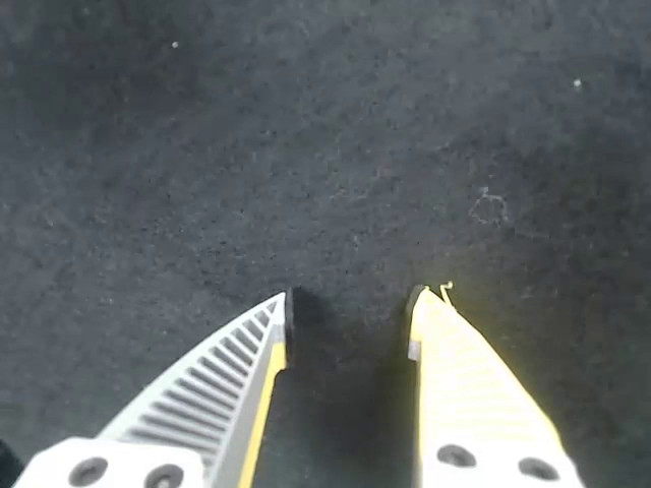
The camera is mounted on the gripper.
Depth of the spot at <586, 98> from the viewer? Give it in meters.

0.102 m.

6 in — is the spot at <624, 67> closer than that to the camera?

Yes.

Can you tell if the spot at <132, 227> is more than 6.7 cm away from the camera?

Yes.

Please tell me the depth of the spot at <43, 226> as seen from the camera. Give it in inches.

4.7 in.

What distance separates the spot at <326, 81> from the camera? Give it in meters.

0.105 m.

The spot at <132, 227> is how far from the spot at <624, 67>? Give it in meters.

0.119 m.

